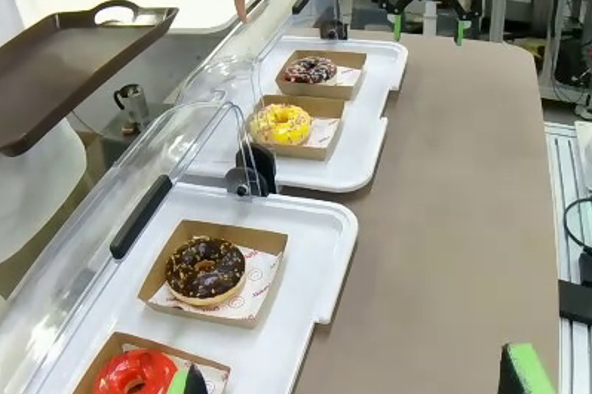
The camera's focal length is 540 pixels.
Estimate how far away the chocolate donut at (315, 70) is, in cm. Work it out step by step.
Physical size ≈ 9.2 cm
Edges: (285, 70), (336, 70)
Size in the image = 336 - 285 = 51 px
Distance from the camera = focal length · physical size / size in the image = 540 · 9.2 / 51 = 97.4 cm
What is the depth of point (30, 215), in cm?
73.4
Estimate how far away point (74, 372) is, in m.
0.515
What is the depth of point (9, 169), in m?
0.678
